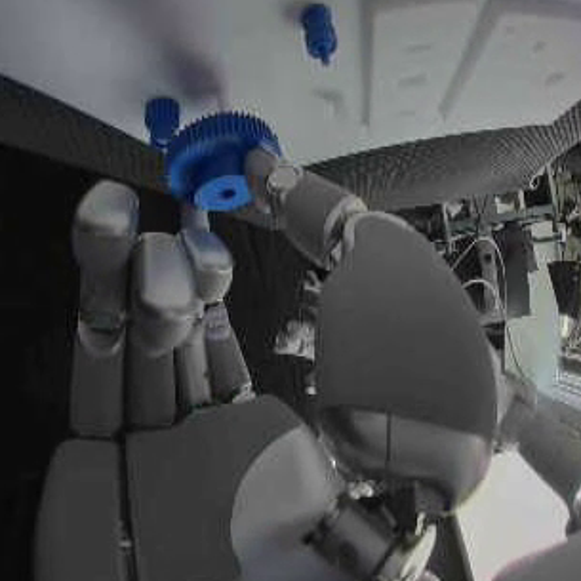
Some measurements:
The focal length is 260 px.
(1) Is the small blue peg @ (317,31) more than 5 cm from where the picture was taken?
Solution: yes
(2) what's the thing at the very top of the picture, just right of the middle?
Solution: a small blue plastic part
(3) depth from camera for the point at (136,143)
Reply in plain English.
Solution: From where the picture was taken, the point at (136,143) is about 16.3 cm away.
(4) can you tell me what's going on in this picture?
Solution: a grey robot hand is holding a blue gear between its thumb and a finger, with a couple of smaller blue parts on a pale surface nearby.
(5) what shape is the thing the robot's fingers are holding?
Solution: round, with teeth around the edge
(6) Is it the case that the point at (250,77) is closer to the camera than the point at (400,124)?
Solution: yes
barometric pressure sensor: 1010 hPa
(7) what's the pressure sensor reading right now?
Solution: it's reading 1010 hPa.
